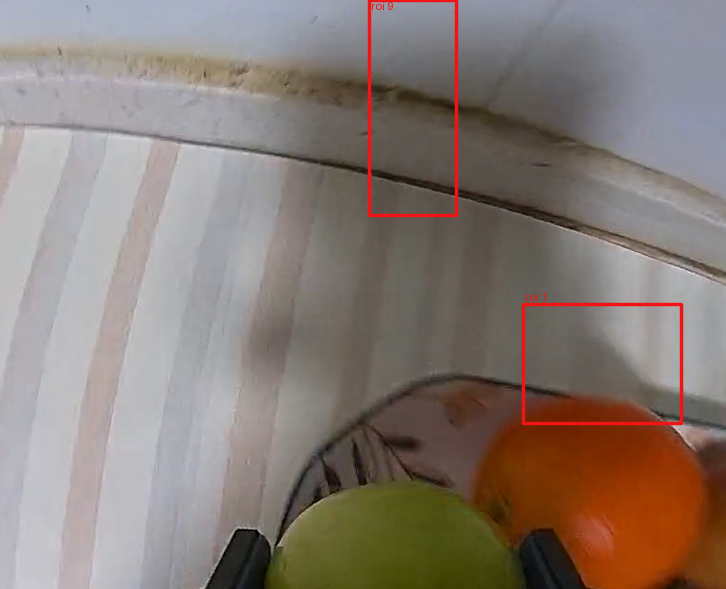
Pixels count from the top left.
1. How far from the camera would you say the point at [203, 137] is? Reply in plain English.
Somewhere near 236 mm.
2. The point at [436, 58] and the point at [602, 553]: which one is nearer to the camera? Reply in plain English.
The nearer one is the point at [602, 553].
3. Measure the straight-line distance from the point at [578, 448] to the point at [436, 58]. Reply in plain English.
Roughly 139 mm in a straight line.
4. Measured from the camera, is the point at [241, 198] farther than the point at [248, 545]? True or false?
true
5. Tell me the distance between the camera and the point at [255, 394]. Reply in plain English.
The point at [255, 394] sits about 217 mm away.
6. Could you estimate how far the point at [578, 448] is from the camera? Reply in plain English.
The point at [578, 448] sits about 158 mm away.
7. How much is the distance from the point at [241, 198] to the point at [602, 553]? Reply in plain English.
Estimated: 191 mm.
